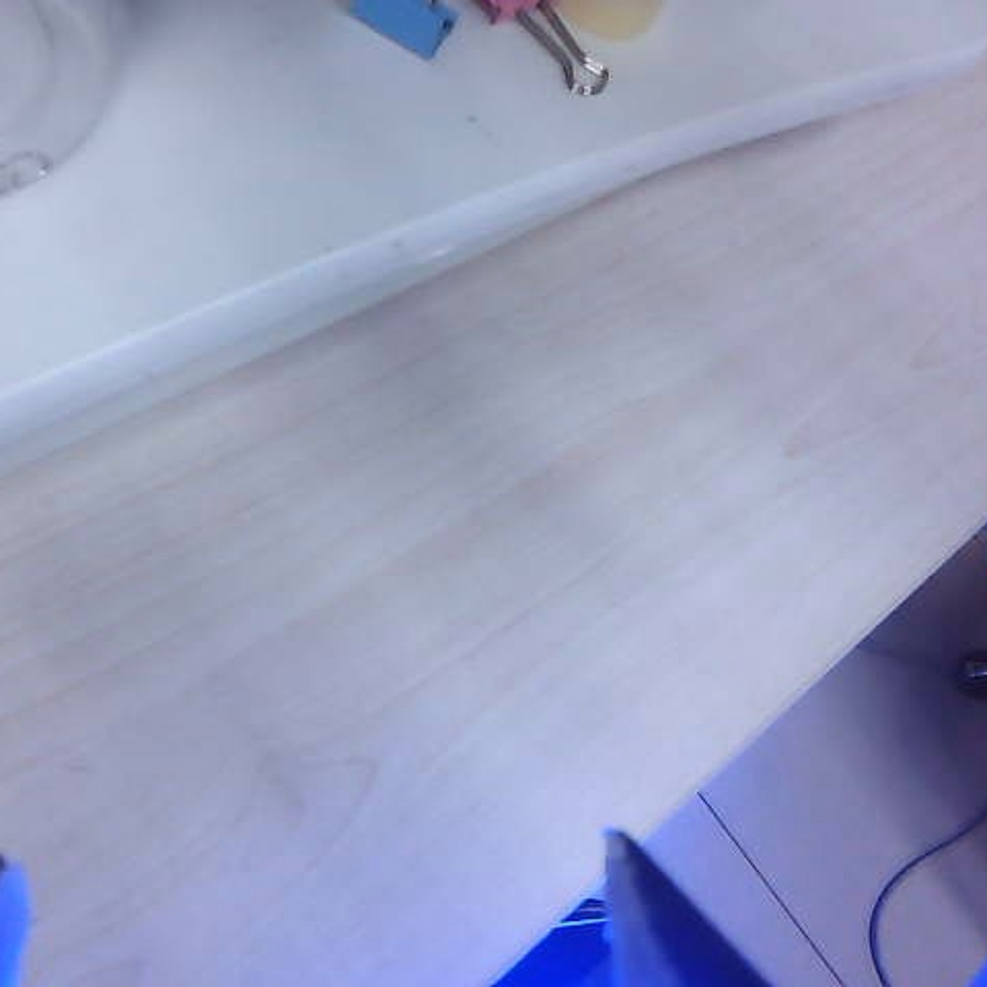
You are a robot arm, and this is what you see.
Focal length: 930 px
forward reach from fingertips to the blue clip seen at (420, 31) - 8.5 in
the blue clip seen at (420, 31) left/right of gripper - right
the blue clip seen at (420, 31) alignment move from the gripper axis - right 0.5 in, up 2.6 in
